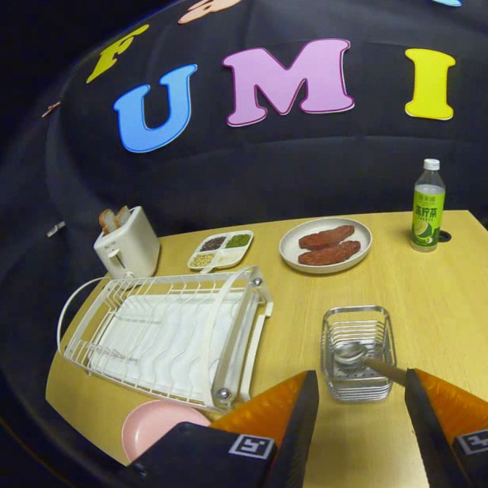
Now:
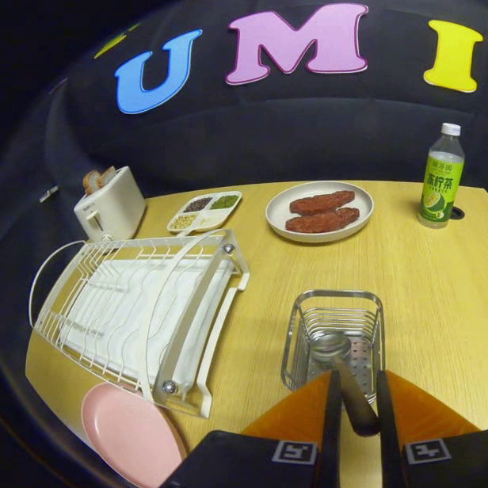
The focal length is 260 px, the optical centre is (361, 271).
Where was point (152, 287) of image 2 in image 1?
[187, 318]
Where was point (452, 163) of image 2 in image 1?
[435, 195]
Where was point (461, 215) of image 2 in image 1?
[448, 237]
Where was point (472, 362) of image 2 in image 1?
[467, 358]
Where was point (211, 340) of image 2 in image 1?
[249, 358]
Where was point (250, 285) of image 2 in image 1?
[275, 312]
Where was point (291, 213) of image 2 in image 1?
[302, 249]
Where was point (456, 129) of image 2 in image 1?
[436, 164]
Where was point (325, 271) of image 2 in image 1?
[337, 296]
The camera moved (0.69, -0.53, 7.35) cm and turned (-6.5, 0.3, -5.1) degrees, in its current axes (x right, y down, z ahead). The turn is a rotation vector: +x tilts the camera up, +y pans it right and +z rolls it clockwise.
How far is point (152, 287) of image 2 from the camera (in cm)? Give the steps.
Same point in image 1: (187, 318)
Lens distortion: too large to triangulate
Depth by eye ≈ 31.2 cm
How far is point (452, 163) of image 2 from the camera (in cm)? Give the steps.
Same point in image 1: (435, 195)
Lens distortion: too large to triangulate
Depth by eye ≈ 35.1 cm
